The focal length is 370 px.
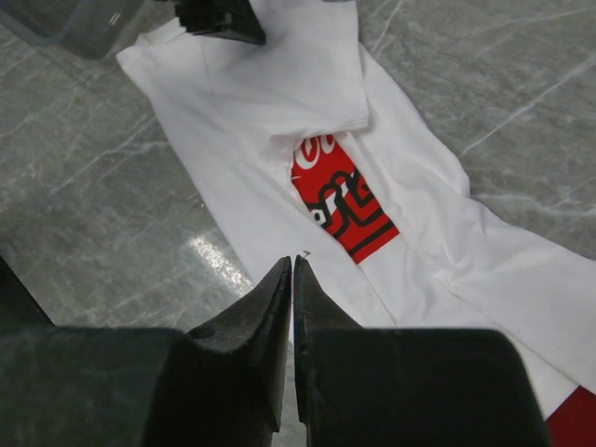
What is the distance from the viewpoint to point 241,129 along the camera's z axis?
0.449 meters

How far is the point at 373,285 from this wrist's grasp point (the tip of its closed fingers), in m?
0.254

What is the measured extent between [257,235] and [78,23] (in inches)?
13.88

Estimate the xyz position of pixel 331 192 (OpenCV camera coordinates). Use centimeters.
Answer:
(2.9, -3.3, 41.0)

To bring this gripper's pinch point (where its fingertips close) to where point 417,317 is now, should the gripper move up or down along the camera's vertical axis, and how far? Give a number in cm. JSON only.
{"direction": "down", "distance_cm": 7.8}

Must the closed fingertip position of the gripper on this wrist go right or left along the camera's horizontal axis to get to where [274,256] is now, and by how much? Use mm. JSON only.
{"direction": "left", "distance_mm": 30}

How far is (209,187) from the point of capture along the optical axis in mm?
444

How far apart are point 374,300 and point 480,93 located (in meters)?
0.248

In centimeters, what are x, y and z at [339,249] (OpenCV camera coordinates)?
(3.7, 3.0, 40.0)

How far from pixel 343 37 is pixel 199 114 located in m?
0.202

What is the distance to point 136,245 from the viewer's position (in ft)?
1.538

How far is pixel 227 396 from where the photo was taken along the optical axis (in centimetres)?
5.4

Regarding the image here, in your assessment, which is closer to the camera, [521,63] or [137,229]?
[521,63]

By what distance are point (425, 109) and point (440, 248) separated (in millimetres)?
153

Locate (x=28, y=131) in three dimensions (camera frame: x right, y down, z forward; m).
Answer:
(-0.419, -0.136, 0.548)

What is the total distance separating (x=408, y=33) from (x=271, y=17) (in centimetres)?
17.5

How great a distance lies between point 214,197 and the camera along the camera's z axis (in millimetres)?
440

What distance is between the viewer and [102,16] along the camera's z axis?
47.6 cm

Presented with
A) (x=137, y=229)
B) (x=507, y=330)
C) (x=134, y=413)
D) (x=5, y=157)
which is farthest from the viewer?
(x=5, y=157)

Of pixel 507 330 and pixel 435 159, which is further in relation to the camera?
pixel 435 159

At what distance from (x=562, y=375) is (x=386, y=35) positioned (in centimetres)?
38.9

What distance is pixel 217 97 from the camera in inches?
18.39

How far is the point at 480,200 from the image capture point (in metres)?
0.374

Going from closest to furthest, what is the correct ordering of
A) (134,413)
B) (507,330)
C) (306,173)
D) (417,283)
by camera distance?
(134,413) → (507,330) → (417,283) → (306,173)

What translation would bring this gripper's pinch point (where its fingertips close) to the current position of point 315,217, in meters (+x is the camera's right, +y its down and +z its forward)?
(0.016, -0.023, 0.262)

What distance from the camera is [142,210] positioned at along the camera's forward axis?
1.555 feet

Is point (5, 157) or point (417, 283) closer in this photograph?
point (417, 283)
